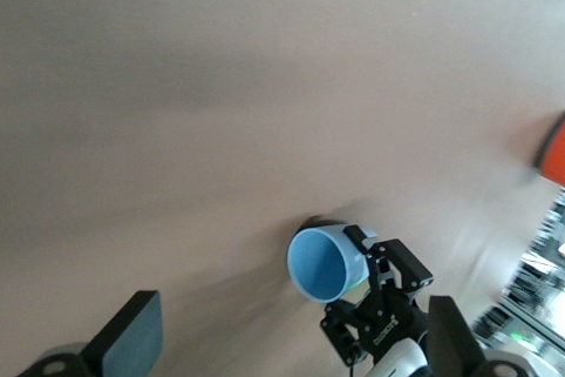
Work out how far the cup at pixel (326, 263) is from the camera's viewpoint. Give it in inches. 20.4 inches
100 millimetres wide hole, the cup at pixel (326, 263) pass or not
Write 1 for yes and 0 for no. 1
